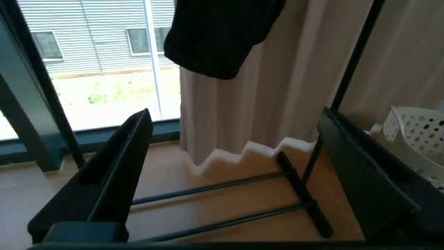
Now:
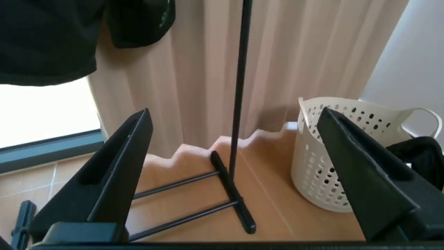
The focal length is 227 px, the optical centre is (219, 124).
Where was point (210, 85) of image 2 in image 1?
[292, 86]
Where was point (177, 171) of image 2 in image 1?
[244, 168]
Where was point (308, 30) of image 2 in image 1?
[398, 37]
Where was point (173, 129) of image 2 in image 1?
[246, 126]
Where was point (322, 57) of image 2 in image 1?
[405, 66]
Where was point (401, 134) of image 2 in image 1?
out of view
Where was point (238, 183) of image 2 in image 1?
[307, 186]
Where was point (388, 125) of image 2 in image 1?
out of view
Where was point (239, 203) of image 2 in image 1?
[312, 206]
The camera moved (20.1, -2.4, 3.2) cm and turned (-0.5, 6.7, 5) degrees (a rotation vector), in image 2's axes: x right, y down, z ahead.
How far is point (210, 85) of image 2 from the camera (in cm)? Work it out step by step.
Same point in image 1: (292, 86)
Lens distortion: small
Corrected for the turn = (292, 86) rotated by (0.5, -6.7, -5) degrees = (260, 80)
Disparity in x = 260 - 210 = 50 px
Pixels from centre = 260 - 219 = 41 px
Depth = (focal length * move right - pixels from centre * move ahead) / disparity = (227 * 20.1 - 41 * 3.2) / 50 = (4562.7 - 131.2) / 50 = 4431.5 / 50 = 88.6 cm
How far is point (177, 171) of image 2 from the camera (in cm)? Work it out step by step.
Same point in image 1: (244, 168)
Lens distortion: small
Corrected for the turn = (244, 168) rotated by (0.5, -6.7, -5) degrees = (221, 164)
Disparity in x = 221 - 177 = 44 px
Pixels from centre = 221 - 219 = 2 px
Depth = (focal length * move right - pixels from centre * move ahead) / disparity = (227 * 20.1 - 2 * 3.2) / 44 = (4562.7 - 6.4) / 44 = 4556.3 / 44 = 103.6 cm
